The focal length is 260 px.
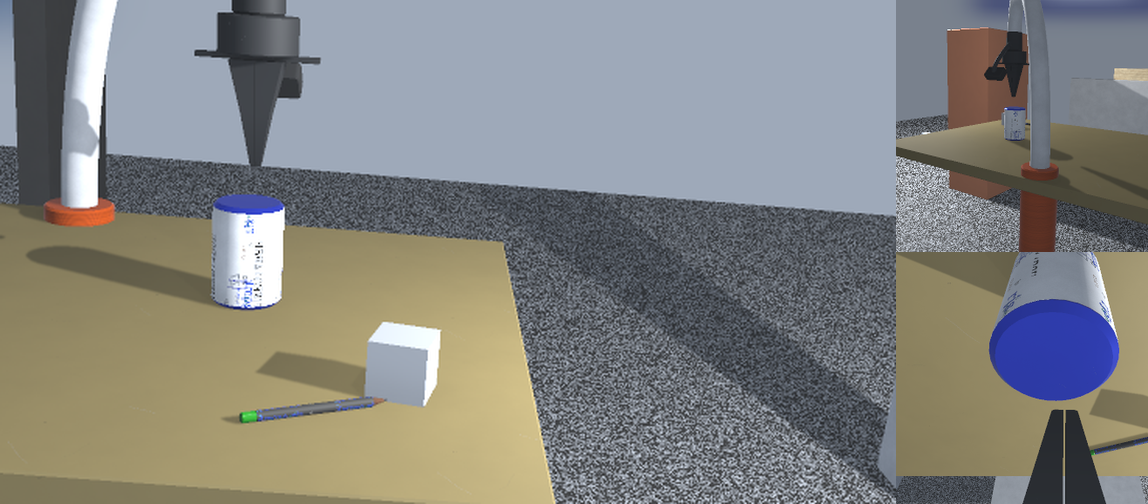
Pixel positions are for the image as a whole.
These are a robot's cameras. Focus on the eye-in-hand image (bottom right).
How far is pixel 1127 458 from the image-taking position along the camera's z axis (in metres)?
0.431

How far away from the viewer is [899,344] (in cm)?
29.7

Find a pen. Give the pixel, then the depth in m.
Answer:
(1123, 445), 0.390 m

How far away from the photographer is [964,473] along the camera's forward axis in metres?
0.524

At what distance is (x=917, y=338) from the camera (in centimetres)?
28.7

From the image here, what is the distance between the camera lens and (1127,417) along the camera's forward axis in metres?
0.349

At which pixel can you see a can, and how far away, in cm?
[1055,322], 12.4 cm

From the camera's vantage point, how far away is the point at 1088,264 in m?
0.163

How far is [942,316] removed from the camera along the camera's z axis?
0.264 metres

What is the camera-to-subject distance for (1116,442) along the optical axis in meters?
0.397
